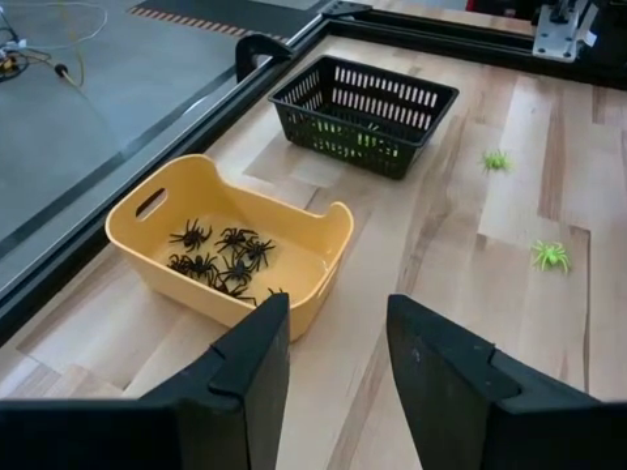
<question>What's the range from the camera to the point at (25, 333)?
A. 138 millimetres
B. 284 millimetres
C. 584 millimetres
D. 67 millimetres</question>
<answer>B. 284 millimetres</answer>
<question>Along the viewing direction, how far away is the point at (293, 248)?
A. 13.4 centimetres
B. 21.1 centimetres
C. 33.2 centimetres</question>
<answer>C. 33.2 centimetres</answer>
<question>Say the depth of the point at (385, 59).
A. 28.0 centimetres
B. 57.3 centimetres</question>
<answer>B. 57.3 centimetres</answer>
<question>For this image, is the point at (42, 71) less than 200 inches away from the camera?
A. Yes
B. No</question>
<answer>A. Yes</answer>
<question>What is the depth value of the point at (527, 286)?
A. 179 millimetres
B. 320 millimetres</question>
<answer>B. 320 millimetres</answer>
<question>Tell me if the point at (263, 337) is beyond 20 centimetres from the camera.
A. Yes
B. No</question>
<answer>B. No</answer>
